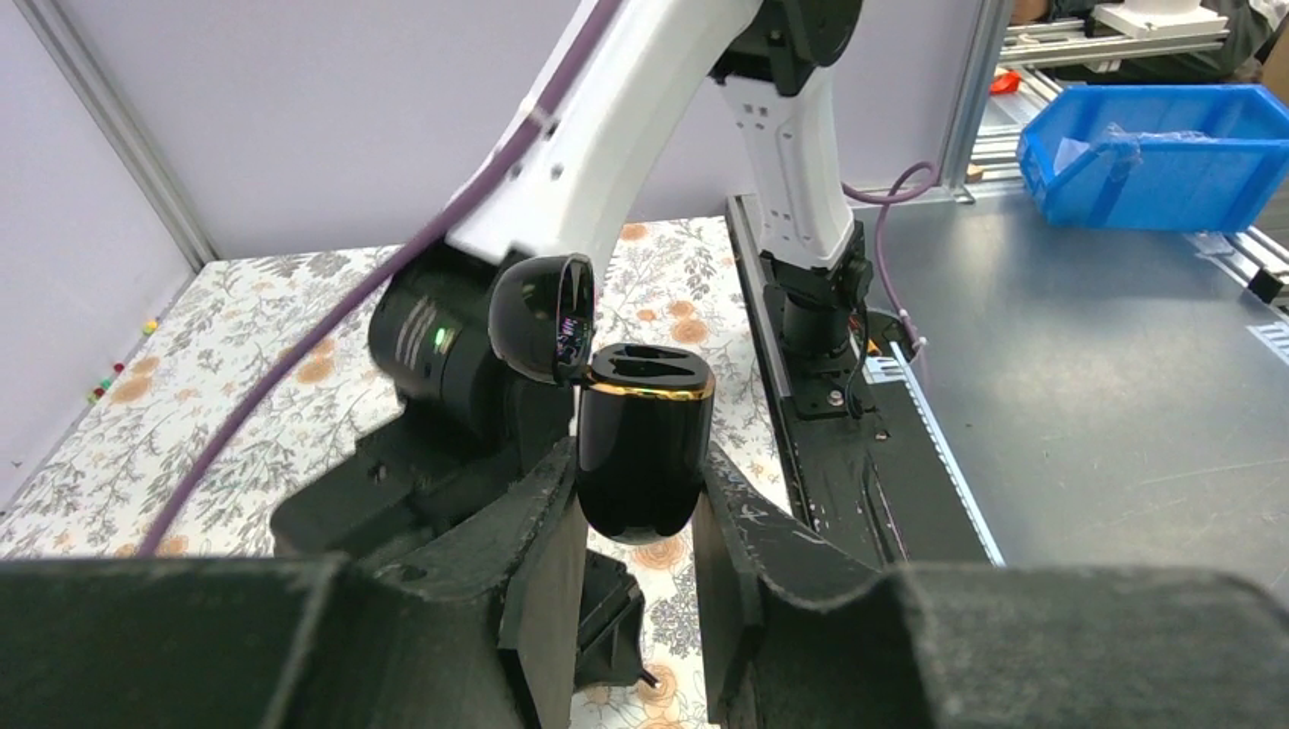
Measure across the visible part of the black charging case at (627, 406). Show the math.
Physical span ≈ 5.1 cm
Opposite edges: (546, 258), (689, 518)
Apparent span = √((689 − 546)² + (518 − 258)²) = 297 px
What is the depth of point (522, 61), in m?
0.76
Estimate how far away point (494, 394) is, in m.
0.26
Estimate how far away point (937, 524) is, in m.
0.50
